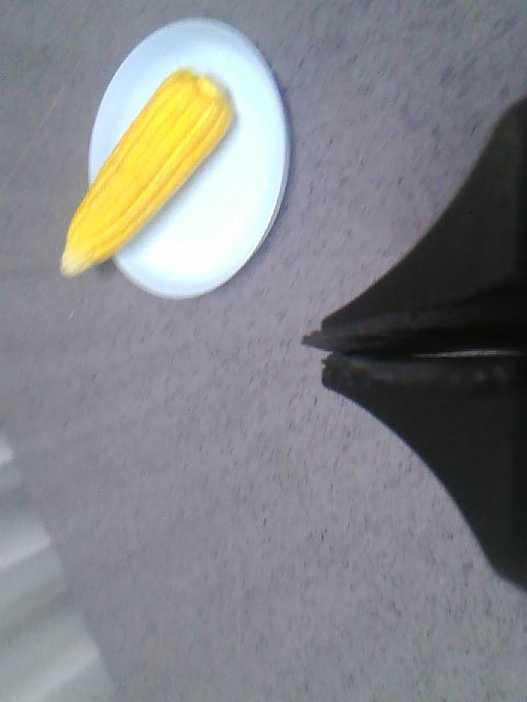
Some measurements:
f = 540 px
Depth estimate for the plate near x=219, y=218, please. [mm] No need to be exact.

about 386 millimeters

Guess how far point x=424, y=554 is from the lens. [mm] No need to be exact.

about 337 millimeters

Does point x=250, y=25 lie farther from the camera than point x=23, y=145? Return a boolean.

false

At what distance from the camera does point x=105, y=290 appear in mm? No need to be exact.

about 483 millimeters

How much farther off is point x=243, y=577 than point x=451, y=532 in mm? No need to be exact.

about 114 millimeters

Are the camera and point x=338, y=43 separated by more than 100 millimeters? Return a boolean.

true

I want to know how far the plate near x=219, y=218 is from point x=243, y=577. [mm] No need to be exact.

about 283 millimeters

